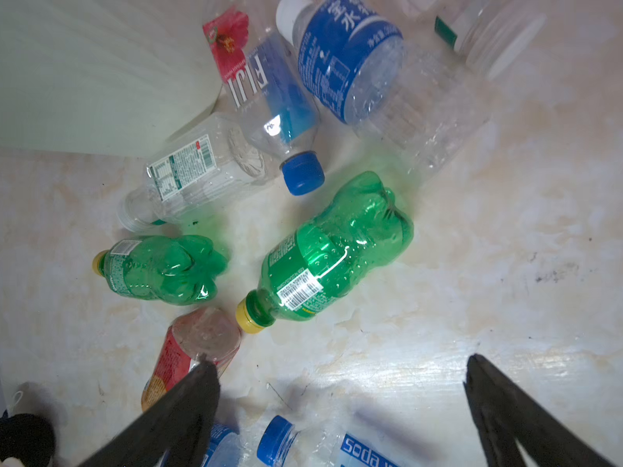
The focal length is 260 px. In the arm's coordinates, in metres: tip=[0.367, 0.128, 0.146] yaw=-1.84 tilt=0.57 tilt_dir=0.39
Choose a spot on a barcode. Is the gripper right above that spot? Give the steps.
Barcode: pixel (303, 286)
Spot straight below the gripper: (397, 282)
Offset right in the image ≈ -0.054 m
Offset up in the image ≈ 0.008 m
Image right, in the arm's axes = (cos(yaw), sin(yaw)) = (cos(-1.84), sin(-1.84)) = (-0.266, -0.964)
Image up, in the arm's axes = (-sin(yaw), cos(yaw)) = (0.964, -0.266)
Move = offset right × image right + offset up × image up = -0.054 × (-0.266, -0.964) + 0.008 × (0.964, -0.266) = (0.022, 0.050) m
Target = tip + move = (0.367, 0.128) + (0.022, 0.050) = (0.389, 0.178) m
Length of the move = √(0.022² + 0.050²) = 0.055 m
Lined up (within 0.02 m)? 0.055 ≥ 0.02, so no
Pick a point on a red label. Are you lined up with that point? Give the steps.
Red label: pixel (226, 31)
Spot straight below the gripper: (397, 282)
Offset right in the image ≈ -0.116 m
Offset up in the image ≈ 0.182 m
Image right, in the arm's axes = (cos(yaw), sin(yaw)) = (cos(-1.84), sin(-1.84)) = (-0.266, -0.964)
Image up, in the arm's axes = (-sin(yaw), cos(yaw)) = (0.964, -0.266)
Move = offset right × image right + offset up × image up = -0.116 × (-0.266, -0.964) + 0.182 × (0.964, -0.266) = (0.206, 0.063) m
Target = tip + move = (0.367, 0.128) + (0.206, 0.063) = (0.573, 0.191) m
Length of the move = √(0.206² + 0.063²) = 0.215 m
Lined up (within 0.02 m)? 0.215 ≥ 0.02, so no
